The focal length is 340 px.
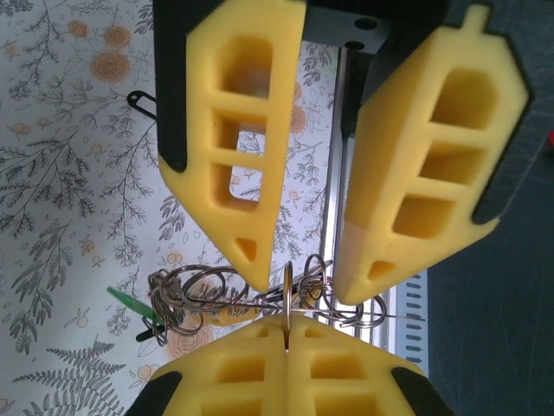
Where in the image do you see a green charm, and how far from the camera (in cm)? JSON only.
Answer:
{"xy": [130, 303], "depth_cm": 28.9}

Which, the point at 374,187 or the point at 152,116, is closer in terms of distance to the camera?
the point at 374,187

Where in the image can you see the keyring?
(287, 290)

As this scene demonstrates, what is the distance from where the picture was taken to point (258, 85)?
7.6 centimetres

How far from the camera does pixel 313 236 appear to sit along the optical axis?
0.361 meters

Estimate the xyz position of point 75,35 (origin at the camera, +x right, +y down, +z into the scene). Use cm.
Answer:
(-21.8, -18.4, 35.6)

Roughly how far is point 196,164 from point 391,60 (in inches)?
2.08

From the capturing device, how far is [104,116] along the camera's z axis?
0.338 meters

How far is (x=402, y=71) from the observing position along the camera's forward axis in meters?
0.071

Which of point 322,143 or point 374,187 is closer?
point 374,187

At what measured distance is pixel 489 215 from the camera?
0.222 feet

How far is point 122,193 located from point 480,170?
1.044 feet

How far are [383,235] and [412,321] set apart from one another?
0.336 m

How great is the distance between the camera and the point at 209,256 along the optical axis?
0.325m

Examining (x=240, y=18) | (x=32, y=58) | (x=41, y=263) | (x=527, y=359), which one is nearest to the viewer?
(x=240, y=18)

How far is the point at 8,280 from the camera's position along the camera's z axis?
0.275 metres

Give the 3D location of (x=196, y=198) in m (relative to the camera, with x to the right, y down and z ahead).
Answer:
(-0.018, -0.002, 0.071)

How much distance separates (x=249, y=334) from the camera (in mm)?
79

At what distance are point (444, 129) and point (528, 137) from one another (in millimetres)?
15
